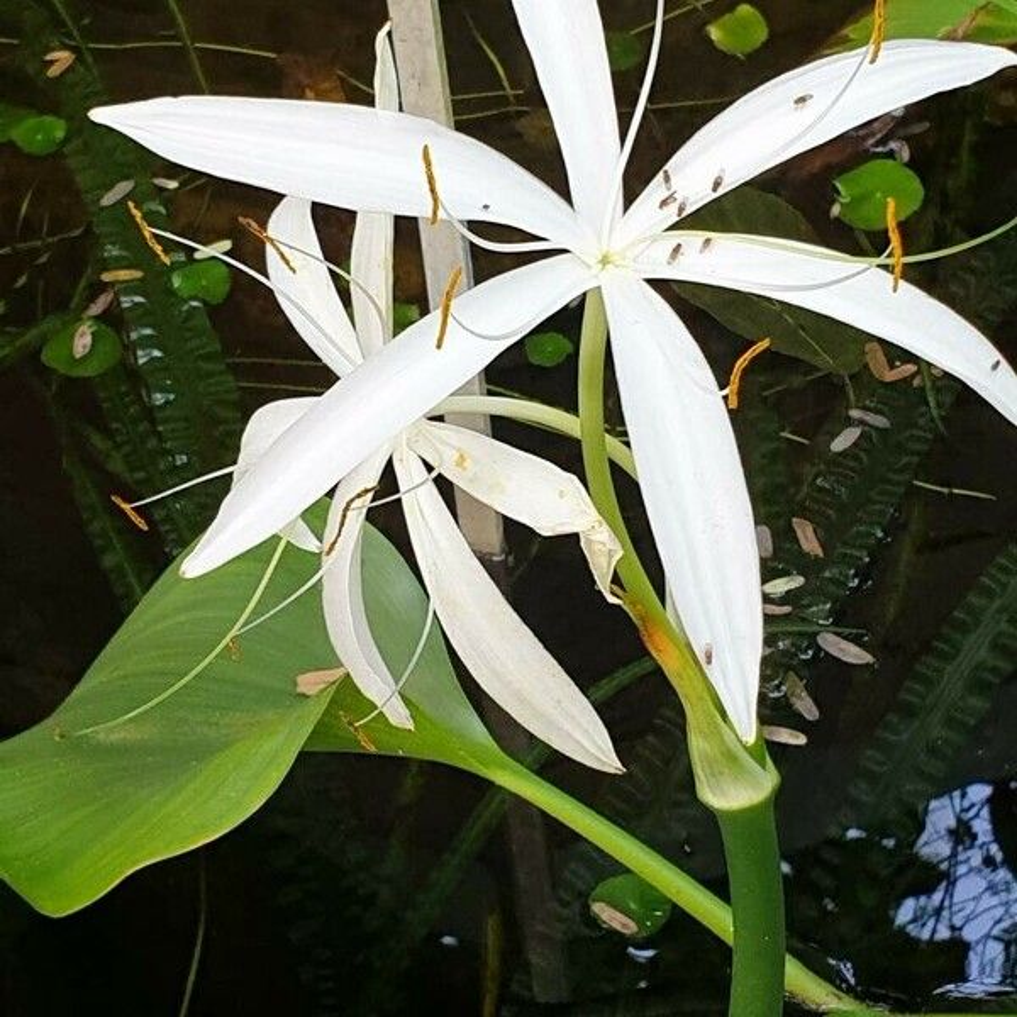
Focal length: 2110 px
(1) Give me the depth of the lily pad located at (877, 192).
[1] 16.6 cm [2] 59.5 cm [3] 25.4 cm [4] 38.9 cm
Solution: [2]
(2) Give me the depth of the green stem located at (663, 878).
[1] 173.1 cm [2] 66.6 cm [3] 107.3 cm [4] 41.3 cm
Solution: [4]
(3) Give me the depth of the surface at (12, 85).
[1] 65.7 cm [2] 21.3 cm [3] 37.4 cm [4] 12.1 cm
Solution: [1]
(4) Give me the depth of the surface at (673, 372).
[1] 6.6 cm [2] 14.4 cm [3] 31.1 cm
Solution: [3]
